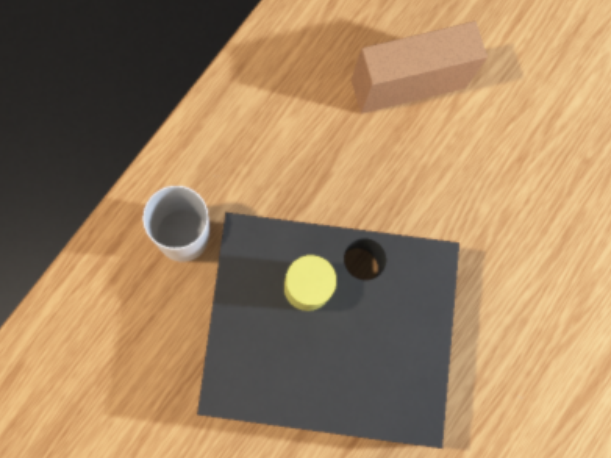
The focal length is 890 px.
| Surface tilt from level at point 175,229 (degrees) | 0 |
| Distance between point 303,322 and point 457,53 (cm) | 26.5 |
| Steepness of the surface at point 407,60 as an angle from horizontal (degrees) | 0 |
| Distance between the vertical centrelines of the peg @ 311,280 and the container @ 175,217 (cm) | 12.2 |
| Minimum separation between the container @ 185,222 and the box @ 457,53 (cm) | 17.6 |
